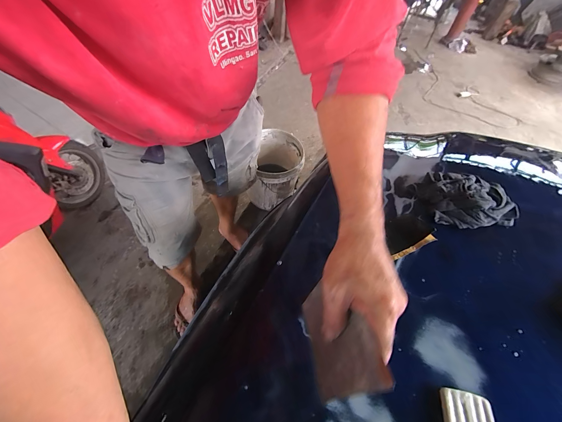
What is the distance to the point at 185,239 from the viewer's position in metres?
0.673

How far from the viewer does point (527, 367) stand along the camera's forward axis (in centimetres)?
32.5

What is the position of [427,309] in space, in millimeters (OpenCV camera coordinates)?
(214, 143, 366)

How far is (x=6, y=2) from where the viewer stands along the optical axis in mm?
144

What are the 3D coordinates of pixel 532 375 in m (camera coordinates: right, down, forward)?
(0.321, 0.210, 0.320)

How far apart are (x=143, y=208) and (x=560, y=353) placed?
748 mm

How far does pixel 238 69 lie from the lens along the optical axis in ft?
0.898

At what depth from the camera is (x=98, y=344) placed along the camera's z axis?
0.205 meters

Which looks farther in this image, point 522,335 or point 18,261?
point 522,335

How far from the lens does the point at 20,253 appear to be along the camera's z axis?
0.160m

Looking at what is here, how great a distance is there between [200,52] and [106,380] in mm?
287

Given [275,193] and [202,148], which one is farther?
[275,193]

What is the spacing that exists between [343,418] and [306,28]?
1.415 feet

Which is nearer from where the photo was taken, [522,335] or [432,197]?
[522,335]

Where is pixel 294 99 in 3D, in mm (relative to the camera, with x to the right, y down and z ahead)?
(141, -1163, 2616)

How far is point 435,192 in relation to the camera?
1.679ft

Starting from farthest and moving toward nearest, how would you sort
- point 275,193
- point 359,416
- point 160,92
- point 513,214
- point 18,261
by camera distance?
1. point 275,193
2. point 513,214
3. point 359,416
4. point 160,92
5. point 18,261

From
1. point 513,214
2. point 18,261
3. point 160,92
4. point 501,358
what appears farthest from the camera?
point 513,214

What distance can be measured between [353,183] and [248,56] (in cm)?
17.3

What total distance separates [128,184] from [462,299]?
2.094ft

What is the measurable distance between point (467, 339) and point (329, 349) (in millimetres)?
209

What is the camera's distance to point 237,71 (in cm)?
27.5

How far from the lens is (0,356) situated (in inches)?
6.09
